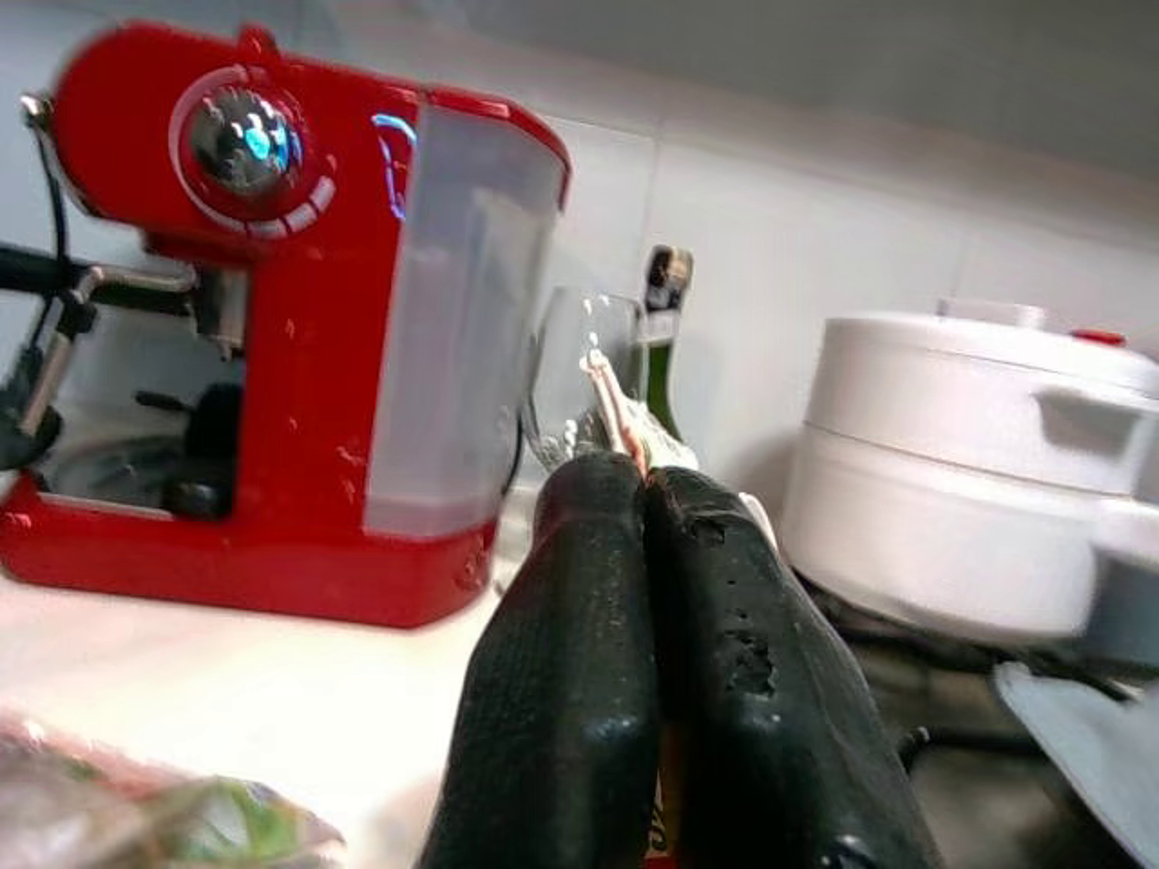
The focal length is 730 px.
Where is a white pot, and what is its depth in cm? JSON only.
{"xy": [944, 547], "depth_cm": 39.0}
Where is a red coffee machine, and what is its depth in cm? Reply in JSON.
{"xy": [359, 218], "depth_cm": 34.7}
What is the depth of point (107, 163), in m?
0.331
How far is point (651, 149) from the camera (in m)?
0.590
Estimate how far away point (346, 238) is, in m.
0.348
